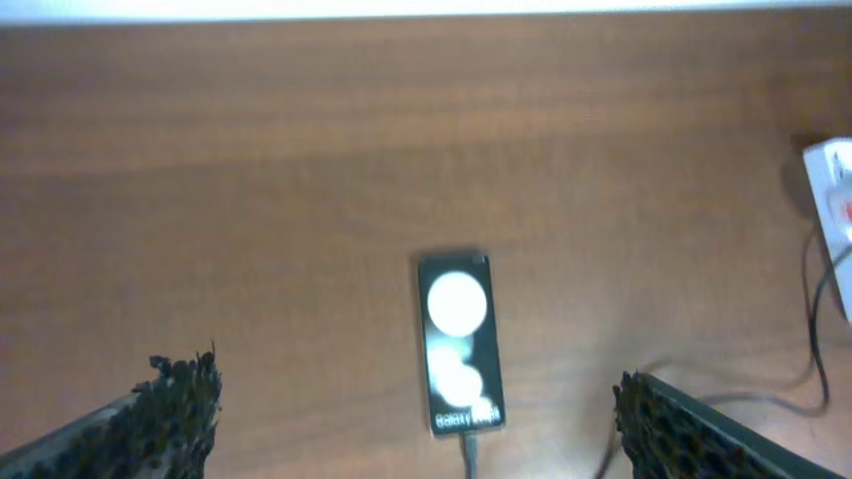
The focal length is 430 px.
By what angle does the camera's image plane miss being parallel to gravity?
77 degrees
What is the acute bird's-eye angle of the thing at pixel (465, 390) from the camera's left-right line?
85 degrees
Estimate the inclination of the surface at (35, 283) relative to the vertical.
90 degrees
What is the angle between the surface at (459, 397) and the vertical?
89 degrees
